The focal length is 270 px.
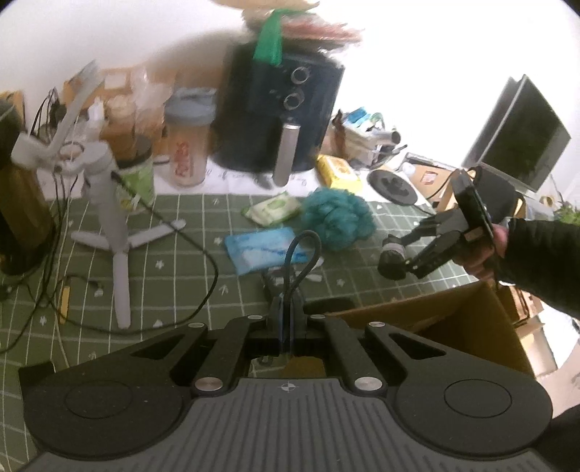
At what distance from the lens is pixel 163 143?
21.59 inches

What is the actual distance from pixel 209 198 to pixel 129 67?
56.6 cm

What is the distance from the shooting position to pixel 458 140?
104.0 cm

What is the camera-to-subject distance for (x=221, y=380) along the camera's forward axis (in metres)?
0.06

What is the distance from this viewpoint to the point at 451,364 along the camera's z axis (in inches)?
2.37

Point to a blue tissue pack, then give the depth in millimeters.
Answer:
[263, 243], 442 millimeters

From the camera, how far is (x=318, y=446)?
4.0 centimetres

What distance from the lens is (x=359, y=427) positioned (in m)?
0.04

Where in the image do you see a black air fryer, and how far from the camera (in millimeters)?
(279, 113), 479 millimeters

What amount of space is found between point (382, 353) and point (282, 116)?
495 mm

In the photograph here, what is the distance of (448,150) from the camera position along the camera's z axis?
1.08 meters

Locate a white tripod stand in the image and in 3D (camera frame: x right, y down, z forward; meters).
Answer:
(105, 203), at (-0.222, -0.046, 0.271)

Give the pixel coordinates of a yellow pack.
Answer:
[339,171]

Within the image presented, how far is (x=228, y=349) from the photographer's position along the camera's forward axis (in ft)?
0.25

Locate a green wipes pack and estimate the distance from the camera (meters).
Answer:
(274, 209), 0.497 meters

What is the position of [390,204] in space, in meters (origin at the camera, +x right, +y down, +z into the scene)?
(0.265, -0.096, 0.657)

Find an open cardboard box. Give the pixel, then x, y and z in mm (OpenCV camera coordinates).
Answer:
(468, 334), at (255, 131, 302)

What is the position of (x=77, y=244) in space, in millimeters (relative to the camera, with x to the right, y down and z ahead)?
(-360, 4, 358)

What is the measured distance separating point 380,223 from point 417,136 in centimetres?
68.8

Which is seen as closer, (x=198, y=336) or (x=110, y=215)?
(x=198, y=336)

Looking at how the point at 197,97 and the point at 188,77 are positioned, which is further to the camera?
the point at 188,77

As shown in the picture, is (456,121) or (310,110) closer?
(310,110)

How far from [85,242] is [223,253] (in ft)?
0.80
